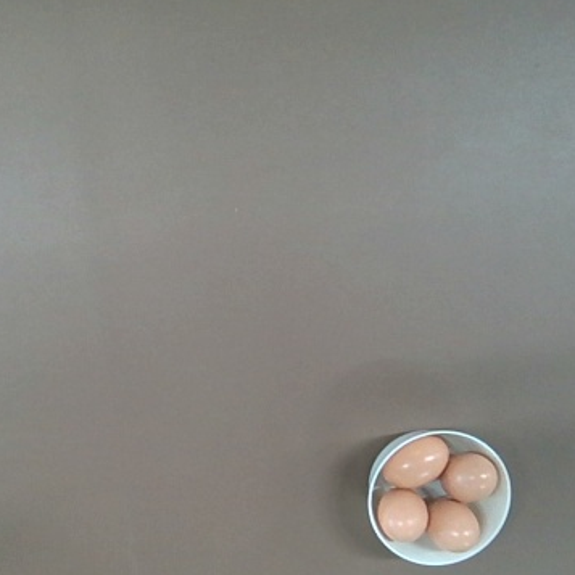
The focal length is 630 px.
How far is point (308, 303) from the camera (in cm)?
53.5
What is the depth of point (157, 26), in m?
0.497
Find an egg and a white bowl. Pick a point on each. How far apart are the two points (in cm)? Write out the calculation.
Egg: at (416, 464), depth ≈ 52.0 cm
White bowl: at (492, 509), depth ≈ 53.2 cm
Difference in the image plane ≈ 8.1 cm
Depth difference = 53.2 − 52.0 = 1.2 cm
Straight-line distance = √(difference in the image plane² + depth difference²) = √(8.1² + 1.2²) = 8.2 cm
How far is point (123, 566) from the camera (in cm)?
58.4
